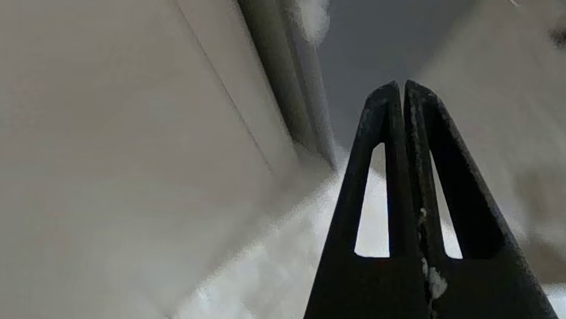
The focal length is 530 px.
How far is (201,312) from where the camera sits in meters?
1.13

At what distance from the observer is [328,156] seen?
102.0 centimetres

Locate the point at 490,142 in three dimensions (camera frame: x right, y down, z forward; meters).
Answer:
(0.466, -0.038, 1.150)

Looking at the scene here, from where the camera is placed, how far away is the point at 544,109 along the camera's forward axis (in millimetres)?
1154

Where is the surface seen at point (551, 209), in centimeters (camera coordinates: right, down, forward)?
(57.3, 10.8, 108.7)

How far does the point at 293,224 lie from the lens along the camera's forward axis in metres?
1.16

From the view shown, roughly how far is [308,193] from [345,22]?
57.6cm

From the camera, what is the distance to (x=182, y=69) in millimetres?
579

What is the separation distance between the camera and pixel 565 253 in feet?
3.46

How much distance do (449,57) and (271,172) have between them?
532mm

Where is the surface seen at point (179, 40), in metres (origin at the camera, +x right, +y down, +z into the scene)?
(-0.102, -0.120, 0.547)

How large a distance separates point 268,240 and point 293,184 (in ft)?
0.43

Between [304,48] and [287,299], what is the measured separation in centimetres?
63.5

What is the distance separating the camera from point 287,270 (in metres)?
1.13

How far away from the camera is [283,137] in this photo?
0.96 metres

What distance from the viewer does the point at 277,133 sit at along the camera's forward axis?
924 millimetres

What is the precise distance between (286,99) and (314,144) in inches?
6.53
